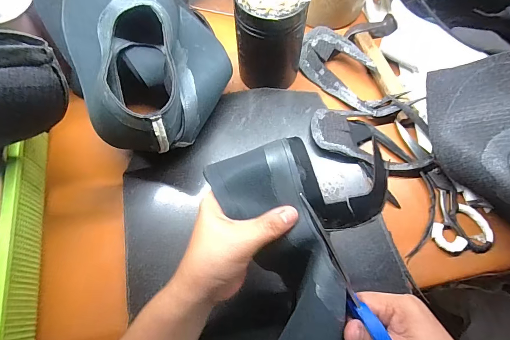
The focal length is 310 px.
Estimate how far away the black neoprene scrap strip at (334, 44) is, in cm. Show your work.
Edge pixels: (302, 41), (395, 112)
True size ≈ 17.8 cm
Apparent size = √((395 - 302)² + (112 - 41)²) = 117 px
Distance = focal length × true size / apparent size = 310 × 17.8 / 117 = 47.2 cm
